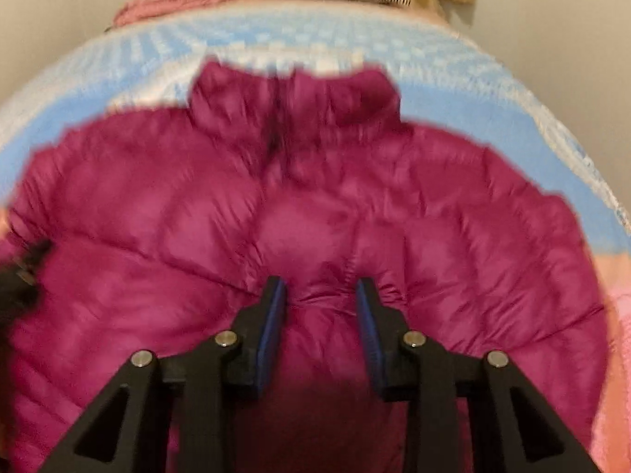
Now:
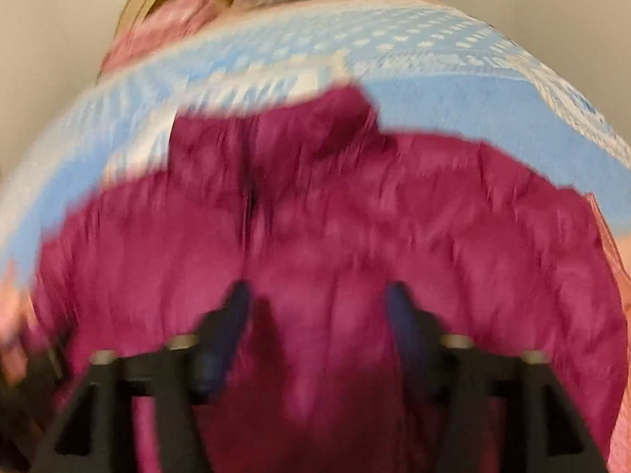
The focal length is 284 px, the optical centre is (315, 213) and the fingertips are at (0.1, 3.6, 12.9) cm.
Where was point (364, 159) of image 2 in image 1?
[381, 137]
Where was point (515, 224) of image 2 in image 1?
[512, 213]
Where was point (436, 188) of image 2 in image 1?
[445, 173]
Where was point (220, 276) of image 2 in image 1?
[232, 206]
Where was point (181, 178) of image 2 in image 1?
[198, 118]
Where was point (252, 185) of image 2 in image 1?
[274, 134]
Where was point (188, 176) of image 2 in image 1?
[206, 117]
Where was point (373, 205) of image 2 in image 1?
[387, 175]
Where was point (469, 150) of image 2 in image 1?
[475, 150]
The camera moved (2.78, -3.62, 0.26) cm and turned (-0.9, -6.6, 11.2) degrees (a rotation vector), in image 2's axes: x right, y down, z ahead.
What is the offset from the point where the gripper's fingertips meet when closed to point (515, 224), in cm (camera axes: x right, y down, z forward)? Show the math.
In image 1: (512, 213)
Lens distortion: too large to triangulate
Estimated depth ~ 13.8 cm
Right of the camera ~ 11.8 cm
Down from the camera ~ 0.7 cm
From the fingertips = (right, down, depth) - fingertips = (11.8, 0.7, 13.8) - (0.1, 3.6, 12.9) = (11.7, -2.9, 0.9) cm
If I closed now, would that point be between the fingertips? no
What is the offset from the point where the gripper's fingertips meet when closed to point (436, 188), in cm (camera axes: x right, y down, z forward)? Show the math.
In image 1: (445, 173)
Lens distortion: too large to triangulate
Estimated depth ~ 17.0 cm
Right of the camera ~ 7.7 cm
Down from the camera ~ -1.6 cm
From the fingertips = (right, down, depth) - fingertips = (7.7, -1.6, 17.0) - (0.1, 3.6, 12.9) = (7.6, -5.2, 4.1) cm
If I closed now, would that point be between the fingertips? no
